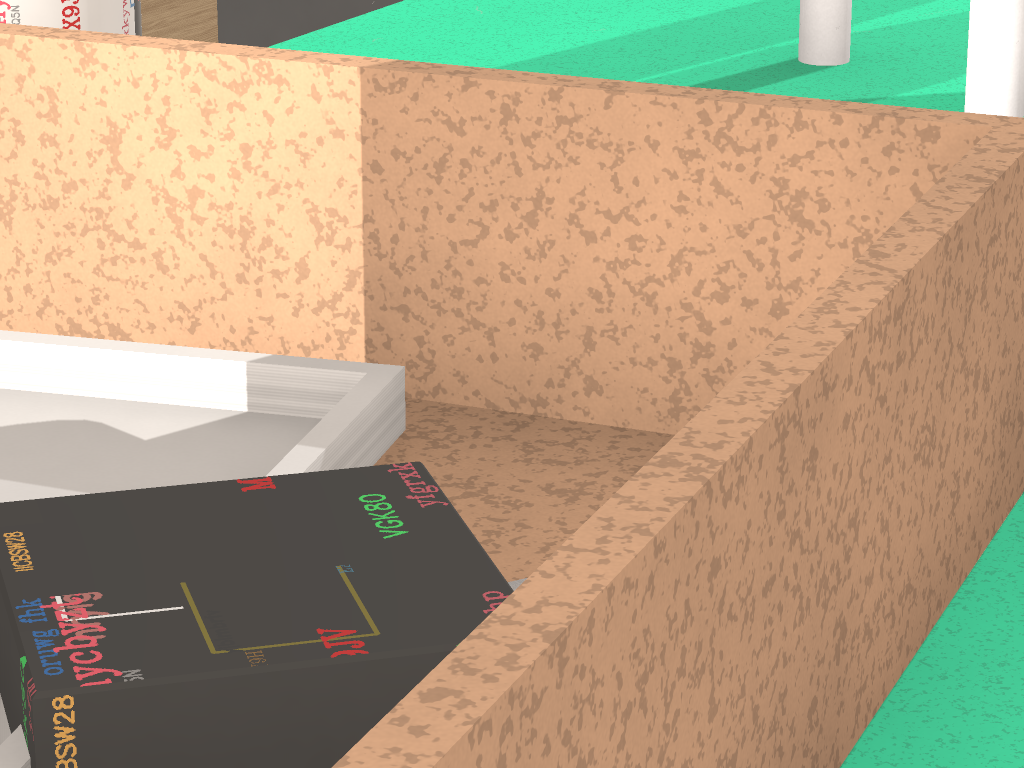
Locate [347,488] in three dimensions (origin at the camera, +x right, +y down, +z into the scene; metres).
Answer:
(-0.028, 0.018, 0.494)

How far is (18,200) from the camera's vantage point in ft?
2.12

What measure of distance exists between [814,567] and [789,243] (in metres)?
0.16

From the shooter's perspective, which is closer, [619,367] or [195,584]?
[195,584]

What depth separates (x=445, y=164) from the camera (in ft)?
1.98

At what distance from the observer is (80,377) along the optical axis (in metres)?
0.61

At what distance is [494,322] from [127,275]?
0.09m

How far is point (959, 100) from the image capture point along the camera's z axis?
89.7 cm

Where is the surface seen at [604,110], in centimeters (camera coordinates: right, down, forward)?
(1.9, -5.6, 58.5)

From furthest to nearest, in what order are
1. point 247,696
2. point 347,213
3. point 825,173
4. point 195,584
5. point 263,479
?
point 347,213, point 825,173, point 263,479, point 195,584, point 247,696

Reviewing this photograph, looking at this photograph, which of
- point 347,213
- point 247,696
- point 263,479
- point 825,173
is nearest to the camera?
point 247,696

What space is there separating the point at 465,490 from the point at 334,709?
0.14 metres

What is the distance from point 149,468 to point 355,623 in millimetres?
143

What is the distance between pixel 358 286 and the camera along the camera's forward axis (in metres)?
0.62

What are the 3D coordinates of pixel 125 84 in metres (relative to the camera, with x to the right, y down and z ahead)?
(-0.084, -0.065, 0.626)

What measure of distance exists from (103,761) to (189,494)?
0.255 ft

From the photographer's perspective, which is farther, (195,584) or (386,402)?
(386,402)

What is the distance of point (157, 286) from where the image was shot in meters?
0.64

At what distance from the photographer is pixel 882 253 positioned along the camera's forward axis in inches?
18.67

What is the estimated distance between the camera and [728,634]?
0.39 m

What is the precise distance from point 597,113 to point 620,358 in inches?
2.05

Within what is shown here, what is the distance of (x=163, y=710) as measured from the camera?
42.3cm

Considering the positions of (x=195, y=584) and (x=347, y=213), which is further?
(x=347, y=213)
